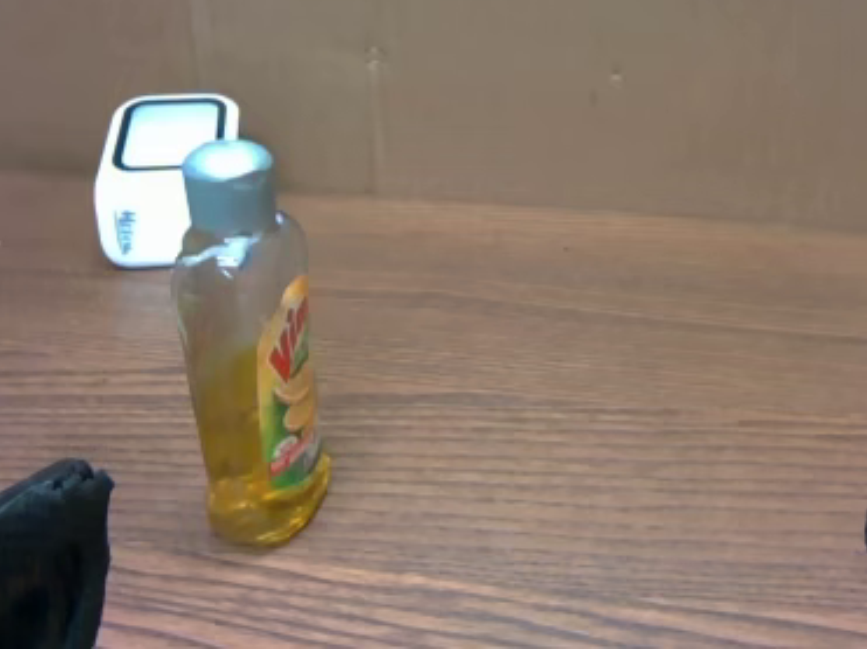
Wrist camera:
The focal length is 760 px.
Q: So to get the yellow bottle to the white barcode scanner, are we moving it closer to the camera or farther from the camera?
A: farther
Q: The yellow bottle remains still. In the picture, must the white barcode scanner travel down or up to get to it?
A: down
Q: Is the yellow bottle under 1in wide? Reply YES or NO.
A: NO
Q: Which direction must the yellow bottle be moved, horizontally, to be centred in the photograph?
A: right
